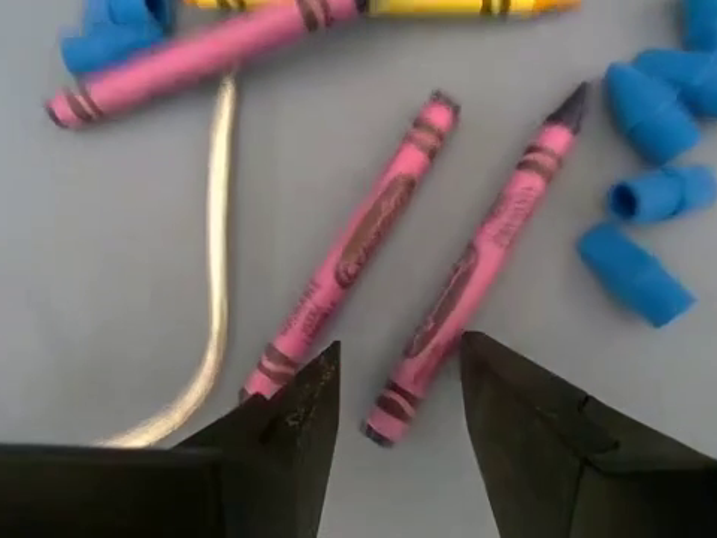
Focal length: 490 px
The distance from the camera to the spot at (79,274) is 0.12 m.
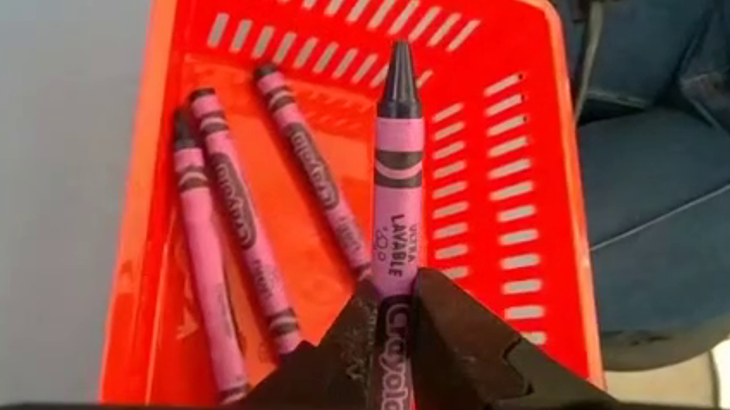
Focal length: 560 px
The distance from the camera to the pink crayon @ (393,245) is 0.09 m.
